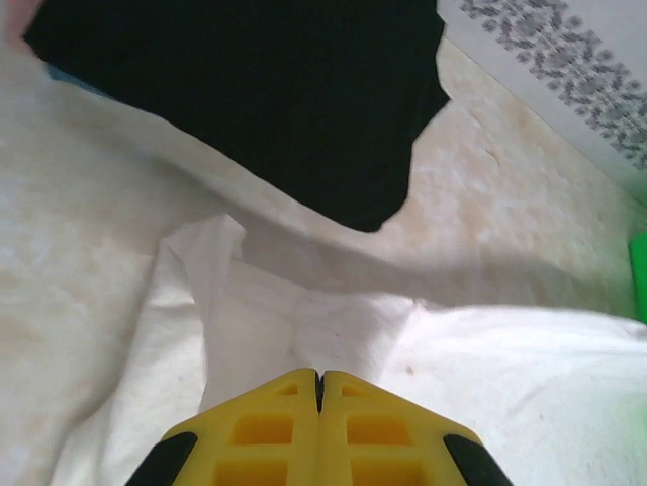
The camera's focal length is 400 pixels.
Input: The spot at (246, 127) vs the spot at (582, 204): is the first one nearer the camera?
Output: yes
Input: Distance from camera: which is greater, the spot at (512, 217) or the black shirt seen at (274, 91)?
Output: the spot at (512, 217)
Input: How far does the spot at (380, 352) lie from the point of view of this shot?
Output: 0.271 meters
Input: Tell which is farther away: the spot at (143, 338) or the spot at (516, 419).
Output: the spot at (516, 419)
